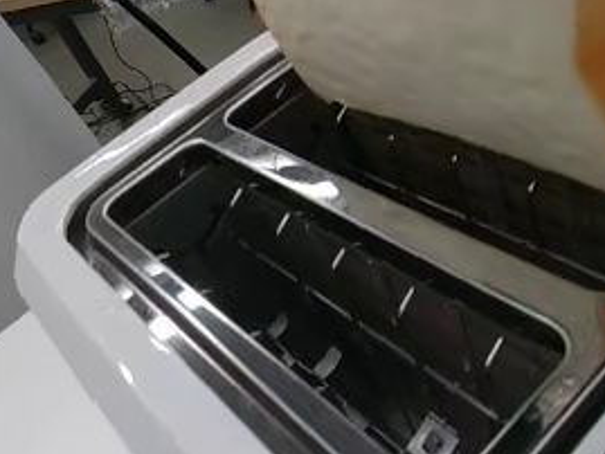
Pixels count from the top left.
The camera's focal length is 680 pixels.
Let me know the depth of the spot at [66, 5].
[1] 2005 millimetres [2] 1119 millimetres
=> [1] 2005 millimetres
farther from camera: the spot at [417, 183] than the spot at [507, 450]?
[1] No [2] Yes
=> [2] Yes
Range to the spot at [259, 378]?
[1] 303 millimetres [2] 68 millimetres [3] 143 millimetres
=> [3] 143 millimetres
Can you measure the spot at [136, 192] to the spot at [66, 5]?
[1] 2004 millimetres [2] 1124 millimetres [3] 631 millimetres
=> [1] 2004 millimetres
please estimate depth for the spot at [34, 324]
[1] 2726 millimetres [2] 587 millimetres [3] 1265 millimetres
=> [2] 587 millimetres
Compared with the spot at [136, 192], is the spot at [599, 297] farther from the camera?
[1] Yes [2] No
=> [2] No
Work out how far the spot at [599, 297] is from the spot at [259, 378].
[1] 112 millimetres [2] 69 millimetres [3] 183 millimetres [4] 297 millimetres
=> [2] 69 millimetres
